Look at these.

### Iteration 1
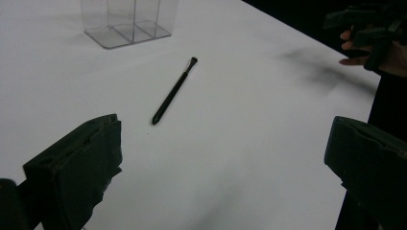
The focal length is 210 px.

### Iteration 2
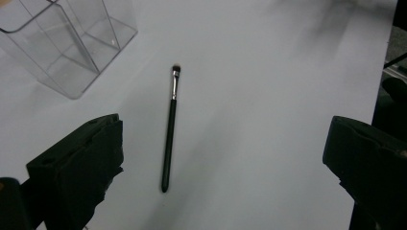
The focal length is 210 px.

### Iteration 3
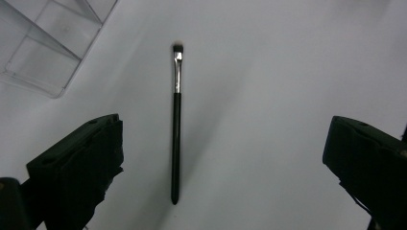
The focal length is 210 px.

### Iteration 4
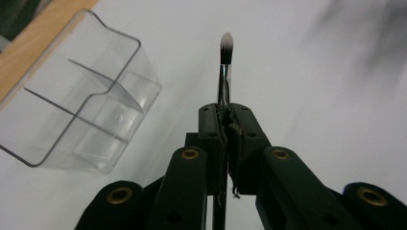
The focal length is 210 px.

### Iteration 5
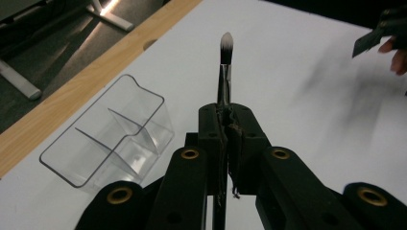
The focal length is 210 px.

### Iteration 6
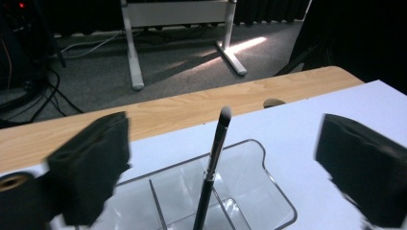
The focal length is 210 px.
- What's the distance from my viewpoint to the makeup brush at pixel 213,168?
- Roughly 0.144 m from the viewpoint.
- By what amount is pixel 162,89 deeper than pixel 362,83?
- That's about 0.867 m.
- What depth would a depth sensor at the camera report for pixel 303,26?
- About 1.262 m.
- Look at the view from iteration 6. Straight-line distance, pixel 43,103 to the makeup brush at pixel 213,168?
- The distance is about 1.343 m.
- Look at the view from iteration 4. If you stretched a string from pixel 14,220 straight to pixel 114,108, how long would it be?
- ~0.173 m
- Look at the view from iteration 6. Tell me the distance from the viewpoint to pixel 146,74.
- About 1.426 m from the camera.
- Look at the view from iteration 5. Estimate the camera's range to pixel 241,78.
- Estimated at 0.382 m.
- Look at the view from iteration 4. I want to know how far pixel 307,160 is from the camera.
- Close to 0.230 m.
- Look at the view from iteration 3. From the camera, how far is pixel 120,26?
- 0.206 m, roughly.
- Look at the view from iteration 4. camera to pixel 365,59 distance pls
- 0.267 m from the camera.
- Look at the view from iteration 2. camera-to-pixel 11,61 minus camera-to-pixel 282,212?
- by 0.034 m
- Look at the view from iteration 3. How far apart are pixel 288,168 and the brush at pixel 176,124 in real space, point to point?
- Straight line: 0.118 m.
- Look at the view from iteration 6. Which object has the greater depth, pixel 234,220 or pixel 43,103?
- Pixel 43,103 sits farther back.
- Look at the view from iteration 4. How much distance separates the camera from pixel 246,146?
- 0.078 m or so.
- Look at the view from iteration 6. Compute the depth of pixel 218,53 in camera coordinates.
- 1.715 m.
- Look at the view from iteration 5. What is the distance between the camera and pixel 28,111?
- Estimated at 1.115 m.
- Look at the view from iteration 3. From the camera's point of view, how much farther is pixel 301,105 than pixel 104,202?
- It's 0.029 m deeper.
